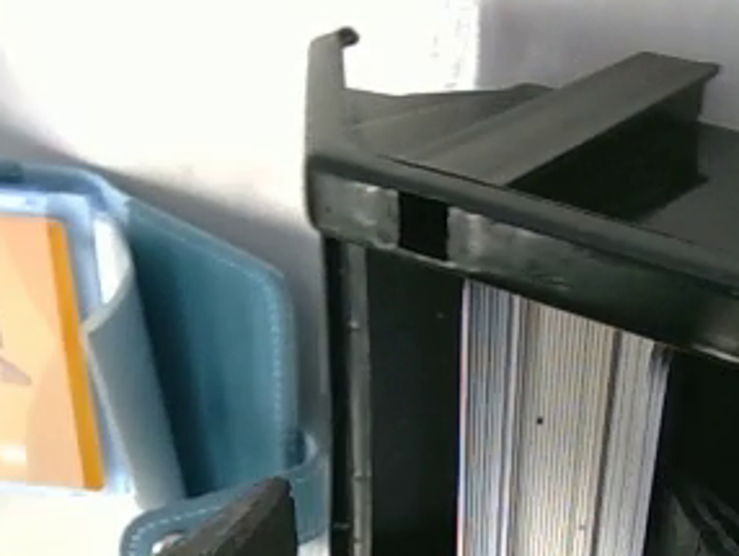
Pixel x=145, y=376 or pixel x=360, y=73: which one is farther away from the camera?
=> pixel x=145, y=376
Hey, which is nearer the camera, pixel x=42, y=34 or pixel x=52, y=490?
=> pixel x=42, y=34
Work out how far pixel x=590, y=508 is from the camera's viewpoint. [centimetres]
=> 14.8cm
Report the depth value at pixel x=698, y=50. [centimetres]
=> 16.0cm
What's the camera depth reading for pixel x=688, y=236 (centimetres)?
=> 11.2cm
